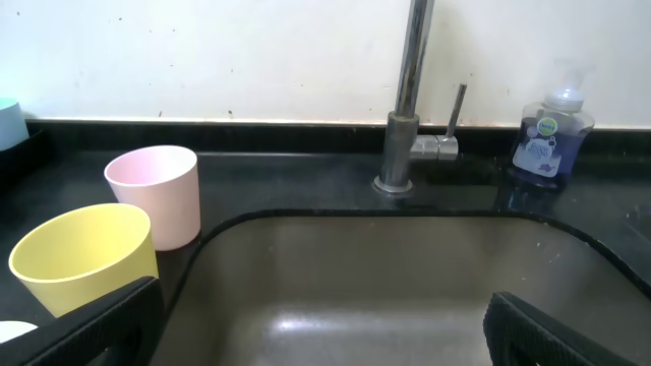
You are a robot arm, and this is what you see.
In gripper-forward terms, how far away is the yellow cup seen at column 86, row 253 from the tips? It's 112mm.
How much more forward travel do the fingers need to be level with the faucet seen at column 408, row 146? 306mm forward.
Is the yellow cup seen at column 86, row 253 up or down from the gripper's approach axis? It's down in the gripper's frame.
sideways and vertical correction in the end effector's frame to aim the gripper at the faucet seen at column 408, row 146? You'd move 96mm right and 75mm down.
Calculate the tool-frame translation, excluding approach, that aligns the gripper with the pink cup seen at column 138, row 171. It's 180mm left and 63mm down.
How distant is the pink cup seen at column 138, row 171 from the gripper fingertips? Around 281mm, I'd say.
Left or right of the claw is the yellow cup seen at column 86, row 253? Easy: left.
